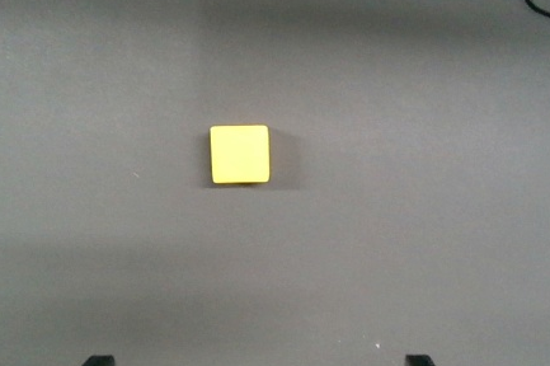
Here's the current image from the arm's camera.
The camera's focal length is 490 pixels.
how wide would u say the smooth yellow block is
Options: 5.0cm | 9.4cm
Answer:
5.0cm
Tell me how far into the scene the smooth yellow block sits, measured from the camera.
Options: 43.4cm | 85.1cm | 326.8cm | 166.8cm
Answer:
43.4cm
